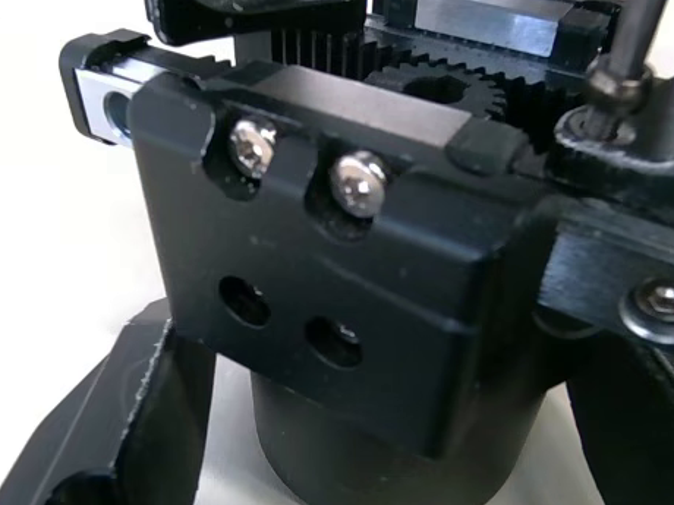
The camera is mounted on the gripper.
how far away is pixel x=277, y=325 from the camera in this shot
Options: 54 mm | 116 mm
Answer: 54 mm
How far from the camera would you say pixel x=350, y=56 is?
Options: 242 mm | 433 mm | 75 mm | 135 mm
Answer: 75 mm
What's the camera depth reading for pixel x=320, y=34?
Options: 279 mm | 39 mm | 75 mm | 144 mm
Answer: 75 mm
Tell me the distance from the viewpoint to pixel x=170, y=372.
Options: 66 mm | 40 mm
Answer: 66 mm
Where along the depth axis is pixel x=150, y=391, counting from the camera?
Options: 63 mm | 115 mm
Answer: 63 mm
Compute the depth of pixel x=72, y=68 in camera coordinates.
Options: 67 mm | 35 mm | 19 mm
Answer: 67 mm
